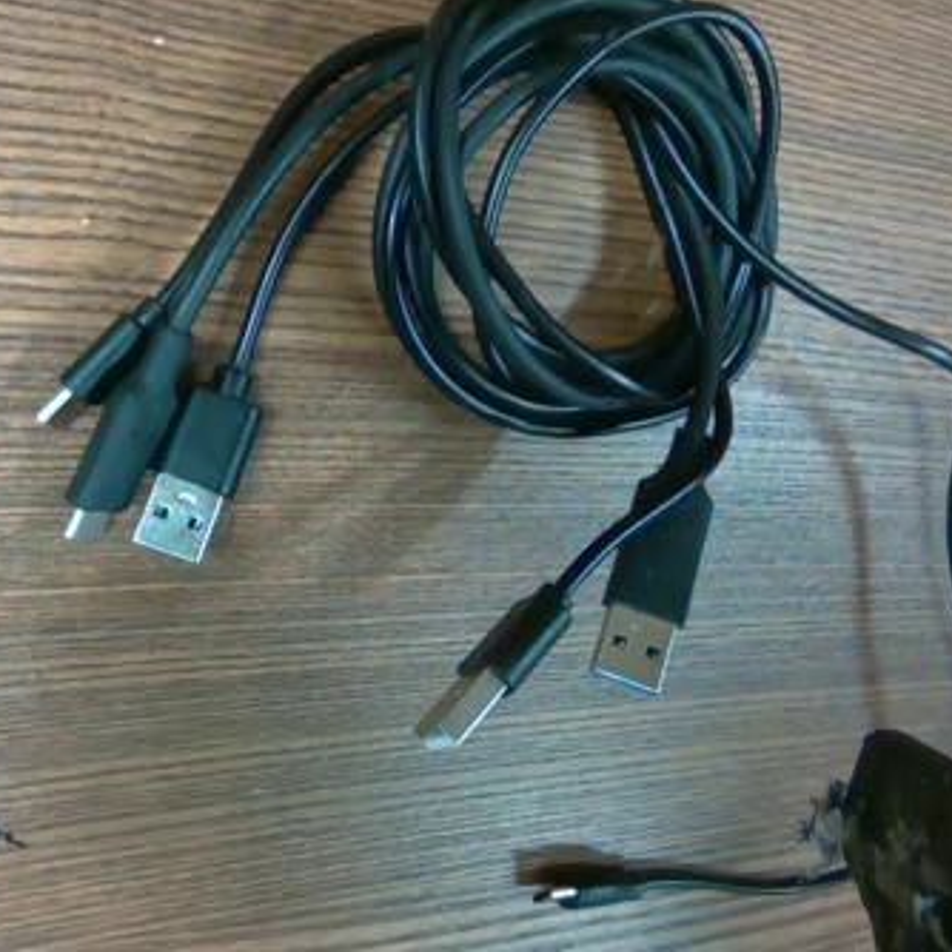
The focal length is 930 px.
From the lens, the small connector seen at <200, 466> is about 16 centimetres away.
The estimate for the length of the small connector seen at <200, 466> is 3 centimetres.
